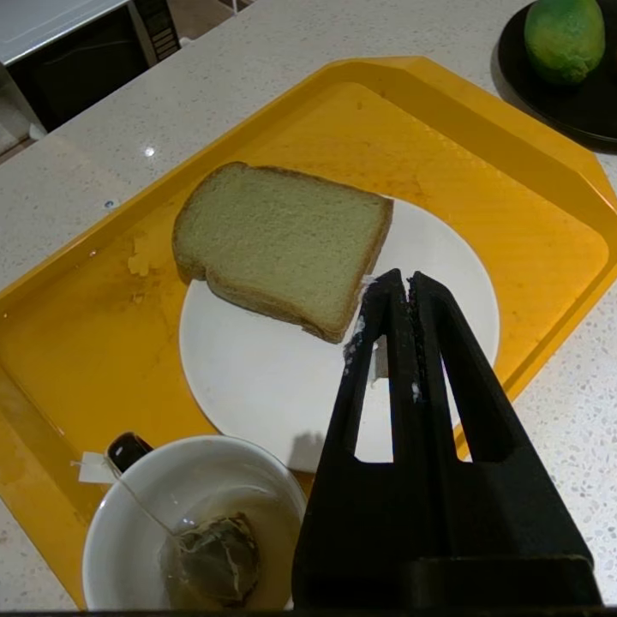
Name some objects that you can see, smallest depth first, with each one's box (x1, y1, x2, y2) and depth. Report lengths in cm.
- white mug: [82, 435, 306, 610], 23.5 cm
- tea bag: [168, 512, 260, 608], 27.1 cm
- white plate: [179, 200, 500, 471], 34.7 cm
- bread slice: [172, 162, 393, 343], 37.5 cm
- green avocado: [524, 0, 605, 85], 43.6 cm

